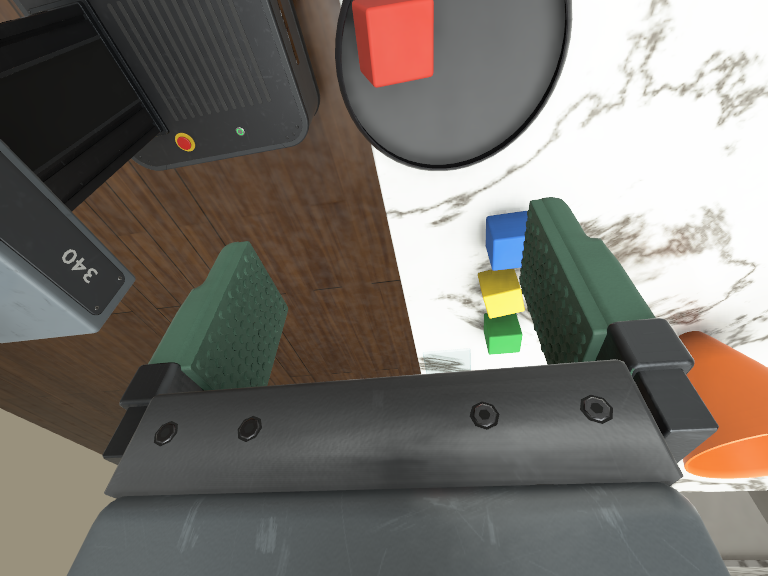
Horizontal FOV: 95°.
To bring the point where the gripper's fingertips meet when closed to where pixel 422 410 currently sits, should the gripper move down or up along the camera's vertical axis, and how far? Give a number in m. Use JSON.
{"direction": "down", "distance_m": 0.031}

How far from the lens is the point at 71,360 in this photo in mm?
2172

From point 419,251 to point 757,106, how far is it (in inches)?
9.78

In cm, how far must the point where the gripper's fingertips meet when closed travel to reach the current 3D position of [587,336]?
7.1

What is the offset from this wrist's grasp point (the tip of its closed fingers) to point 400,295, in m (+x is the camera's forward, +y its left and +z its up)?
(1.543, -0.076, -0.045)

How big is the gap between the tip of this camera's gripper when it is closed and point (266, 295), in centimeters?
4.9

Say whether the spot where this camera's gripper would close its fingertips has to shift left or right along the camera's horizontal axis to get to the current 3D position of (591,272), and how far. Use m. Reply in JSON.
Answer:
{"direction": "right", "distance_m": 0.048}

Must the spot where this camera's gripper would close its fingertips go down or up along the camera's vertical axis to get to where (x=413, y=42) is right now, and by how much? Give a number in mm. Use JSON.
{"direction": "up", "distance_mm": 114}

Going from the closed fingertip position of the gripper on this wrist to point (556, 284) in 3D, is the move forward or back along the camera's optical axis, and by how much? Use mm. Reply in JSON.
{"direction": "back", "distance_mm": 39}

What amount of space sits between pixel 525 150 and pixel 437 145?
6.5cm

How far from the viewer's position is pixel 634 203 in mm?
285

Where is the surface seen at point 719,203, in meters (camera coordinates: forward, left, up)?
(0.284, -0.271, 0.068)

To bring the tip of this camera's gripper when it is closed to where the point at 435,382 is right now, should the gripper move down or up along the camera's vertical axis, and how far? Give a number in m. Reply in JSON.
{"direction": "down", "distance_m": 0.027}

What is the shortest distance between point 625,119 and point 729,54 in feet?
0.188

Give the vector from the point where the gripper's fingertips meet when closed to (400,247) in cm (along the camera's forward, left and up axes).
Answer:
(19.3, -1.3, 2.8)

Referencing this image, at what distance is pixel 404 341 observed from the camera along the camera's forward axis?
6.383 ft

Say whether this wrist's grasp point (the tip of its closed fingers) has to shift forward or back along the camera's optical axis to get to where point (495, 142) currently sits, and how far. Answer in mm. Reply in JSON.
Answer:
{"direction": "forward", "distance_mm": 119}

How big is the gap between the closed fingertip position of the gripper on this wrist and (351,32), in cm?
16.0

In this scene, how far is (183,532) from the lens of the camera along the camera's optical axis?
0.055 m

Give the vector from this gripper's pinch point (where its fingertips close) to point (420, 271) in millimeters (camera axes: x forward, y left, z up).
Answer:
(215, -34, 7)
